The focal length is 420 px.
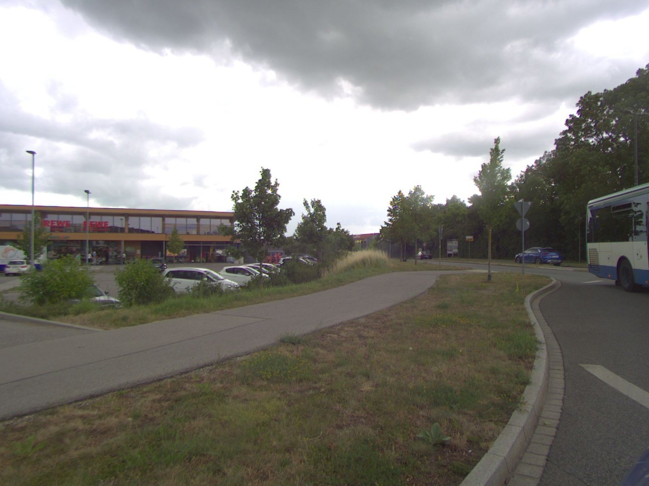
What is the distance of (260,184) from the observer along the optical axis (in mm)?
19498

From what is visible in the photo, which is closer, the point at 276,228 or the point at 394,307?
the point at 394,307

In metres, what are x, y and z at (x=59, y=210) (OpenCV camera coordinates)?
(-38.82, -4.66, 61.39)

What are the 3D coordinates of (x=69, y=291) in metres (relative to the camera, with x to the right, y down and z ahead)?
(-7.33, 1.34, 12.06)

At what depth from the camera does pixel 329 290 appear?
42.5ft

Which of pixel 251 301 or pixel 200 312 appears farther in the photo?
pixel 251 301

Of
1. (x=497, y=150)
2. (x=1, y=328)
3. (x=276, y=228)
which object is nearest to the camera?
(x=1, y=328)

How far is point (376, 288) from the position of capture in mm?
13118

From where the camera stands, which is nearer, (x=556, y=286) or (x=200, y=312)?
(x=200, y=312)

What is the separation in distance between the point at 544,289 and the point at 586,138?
107ft

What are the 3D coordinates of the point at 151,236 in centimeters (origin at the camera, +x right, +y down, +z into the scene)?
(-2445, -94, 5937)

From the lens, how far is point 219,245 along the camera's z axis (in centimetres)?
7124

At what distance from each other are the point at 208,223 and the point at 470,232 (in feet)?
139

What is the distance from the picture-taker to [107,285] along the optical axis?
12.4m

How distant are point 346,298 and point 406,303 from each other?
5.56 ft

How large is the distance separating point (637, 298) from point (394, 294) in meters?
5.94

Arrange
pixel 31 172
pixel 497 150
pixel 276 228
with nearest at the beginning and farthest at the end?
pixel 497 150 < pixel 276 228 < pixel 31 172

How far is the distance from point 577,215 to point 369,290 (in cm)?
3606

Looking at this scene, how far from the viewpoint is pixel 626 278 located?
12.6m

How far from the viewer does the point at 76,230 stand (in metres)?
62.6

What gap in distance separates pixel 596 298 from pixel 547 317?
337 centimetres

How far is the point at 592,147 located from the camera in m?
37.2

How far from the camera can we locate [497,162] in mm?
15563
